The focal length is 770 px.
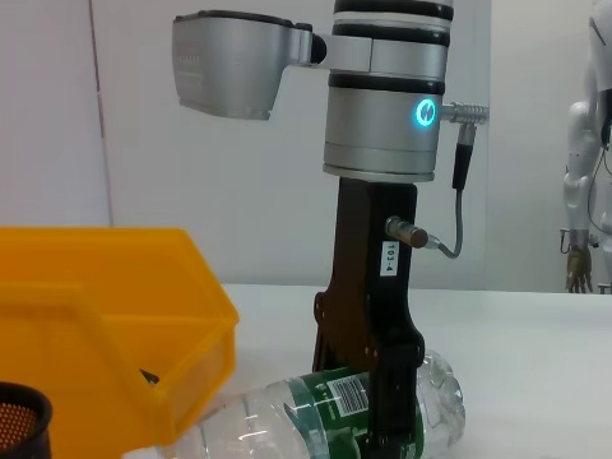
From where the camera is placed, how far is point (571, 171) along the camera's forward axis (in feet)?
7.213

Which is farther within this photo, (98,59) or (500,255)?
(500,255)

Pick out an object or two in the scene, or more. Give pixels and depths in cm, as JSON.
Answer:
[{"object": "bottle", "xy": [281, 445], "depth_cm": 37.6}]

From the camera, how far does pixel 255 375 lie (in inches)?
22.73

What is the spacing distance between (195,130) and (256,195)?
9.1 centimetres

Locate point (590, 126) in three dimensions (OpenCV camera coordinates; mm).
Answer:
(776, -280, 2110)

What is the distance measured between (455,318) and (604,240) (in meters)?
1.242

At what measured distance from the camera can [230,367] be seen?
51.1 centimetres

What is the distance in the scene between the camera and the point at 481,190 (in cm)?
78.5

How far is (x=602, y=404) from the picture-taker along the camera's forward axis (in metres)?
0.502

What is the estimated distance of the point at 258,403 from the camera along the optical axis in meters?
0.389

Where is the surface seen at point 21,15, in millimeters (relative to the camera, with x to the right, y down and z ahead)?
(-239, -179, 674)

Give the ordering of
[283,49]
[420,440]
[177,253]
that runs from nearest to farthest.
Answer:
[283,49] < [420,440] < [177,253]

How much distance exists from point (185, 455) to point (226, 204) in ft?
1.563

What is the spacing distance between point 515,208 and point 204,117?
1.830m

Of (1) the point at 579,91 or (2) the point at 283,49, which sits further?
(1) the point at 579,91

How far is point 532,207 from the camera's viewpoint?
8.032ft

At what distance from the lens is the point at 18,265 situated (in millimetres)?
537
